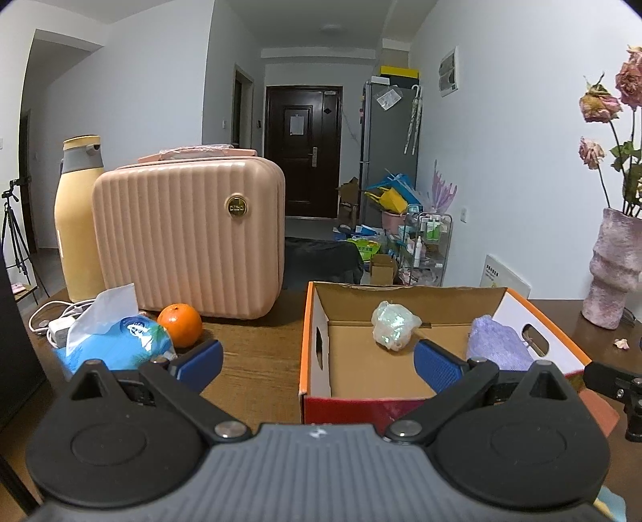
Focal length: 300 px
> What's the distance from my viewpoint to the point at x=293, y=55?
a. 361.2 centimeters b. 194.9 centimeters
a.
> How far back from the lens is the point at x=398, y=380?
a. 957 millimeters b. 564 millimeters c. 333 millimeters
c.
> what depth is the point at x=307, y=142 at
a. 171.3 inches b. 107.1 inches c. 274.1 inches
a.
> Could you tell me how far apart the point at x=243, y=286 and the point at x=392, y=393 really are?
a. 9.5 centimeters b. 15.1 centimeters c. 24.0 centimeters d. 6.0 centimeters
c.
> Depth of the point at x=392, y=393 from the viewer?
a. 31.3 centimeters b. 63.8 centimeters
a.
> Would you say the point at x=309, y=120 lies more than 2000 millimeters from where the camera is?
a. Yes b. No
a.
